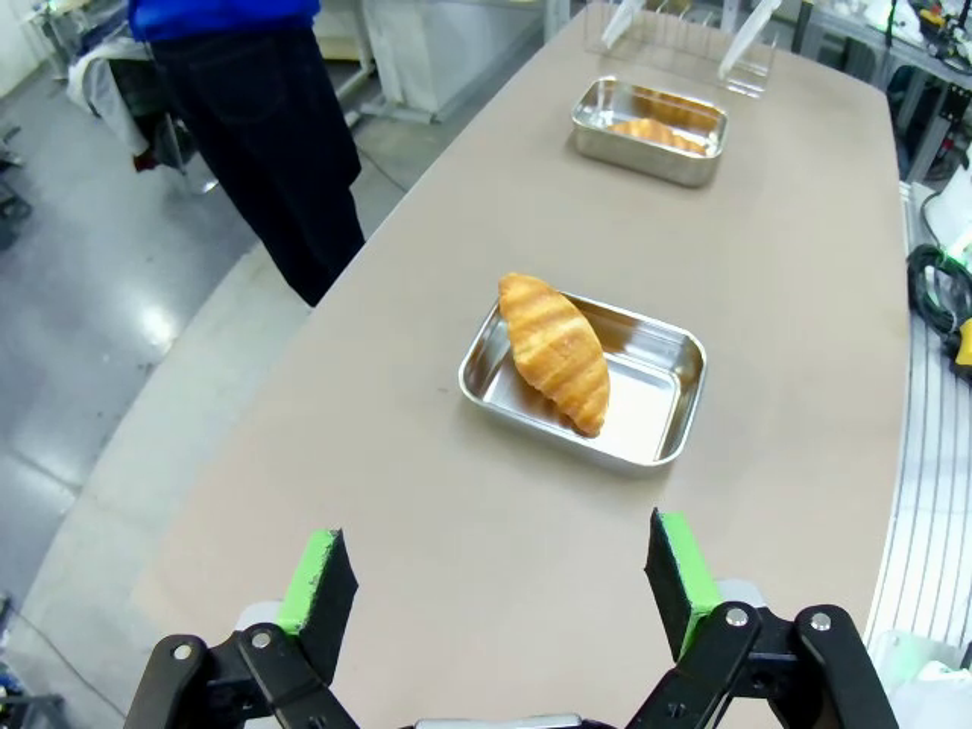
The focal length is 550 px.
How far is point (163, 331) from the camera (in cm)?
174.1
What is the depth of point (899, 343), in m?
0.479
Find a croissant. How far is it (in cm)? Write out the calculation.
Position in the image: (558, 356)
Edge pixels: (500, 293), (608, 401)
Apparent size = sqrt((608 - 500)^2 + (401 - 293)^2) = 153 px
Physical size: about 12.6 cm
Distance = focal length * physical size / apparent size = 550 * 12.6 / 153 = 45.3 cm
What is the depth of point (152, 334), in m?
1.741
